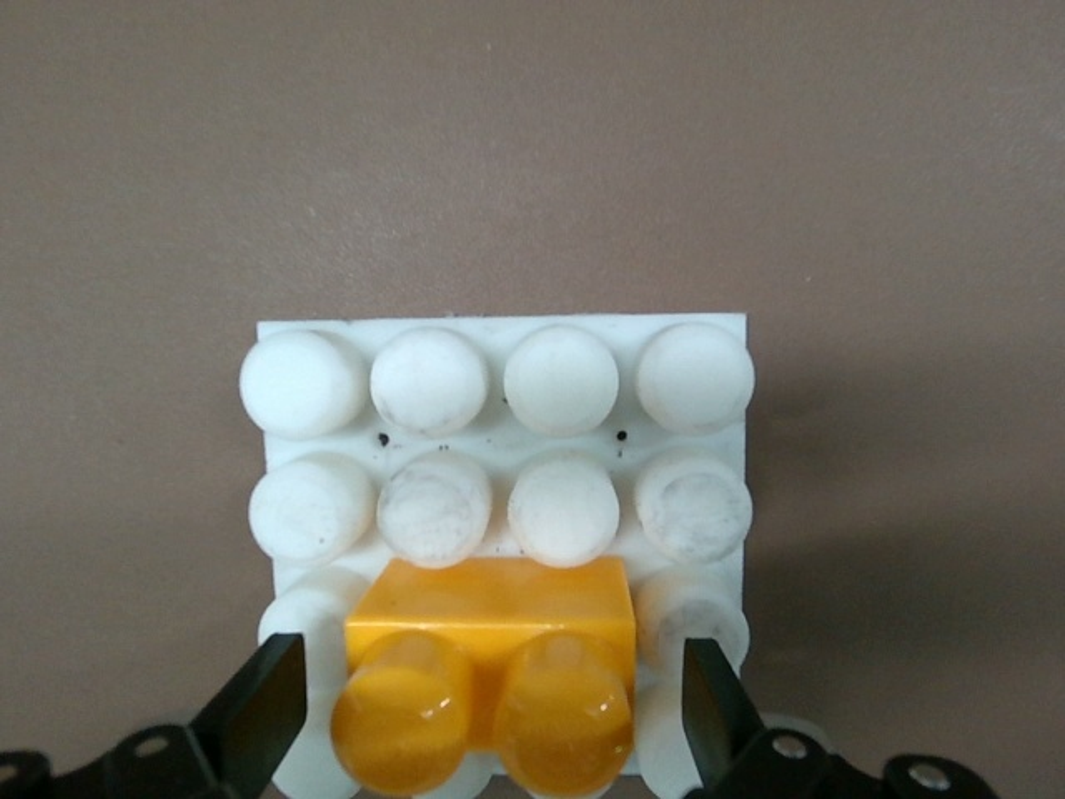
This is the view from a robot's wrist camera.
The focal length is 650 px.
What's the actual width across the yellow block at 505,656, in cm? 4.4 cm.
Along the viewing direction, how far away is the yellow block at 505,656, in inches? 5.7 in.
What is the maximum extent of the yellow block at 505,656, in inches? 2.4 in.
